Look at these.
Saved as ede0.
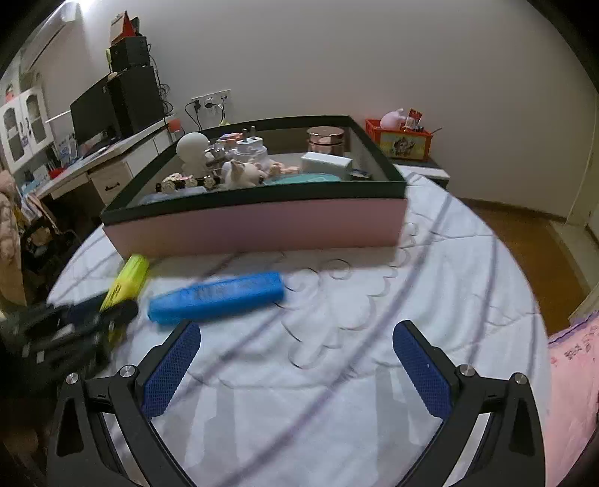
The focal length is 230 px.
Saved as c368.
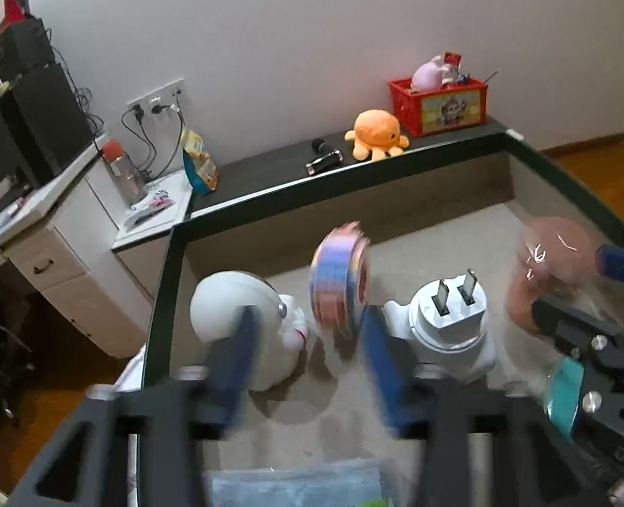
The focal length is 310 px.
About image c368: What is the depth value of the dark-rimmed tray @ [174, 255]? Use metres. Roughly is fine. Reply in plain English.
About 0.20 meters from the camera.
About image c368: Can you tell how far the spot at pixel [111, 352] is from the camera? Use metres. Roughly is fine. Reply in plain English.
Looks like 1.02 meters.
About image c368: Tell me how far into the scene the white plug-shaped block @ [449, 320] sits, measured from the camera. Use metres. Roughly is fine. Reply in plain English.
0.11 meters, roughly.
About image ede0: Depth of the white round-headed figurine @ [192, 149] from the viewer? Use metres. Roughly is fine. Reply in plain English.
Depth: 0.25 meters.
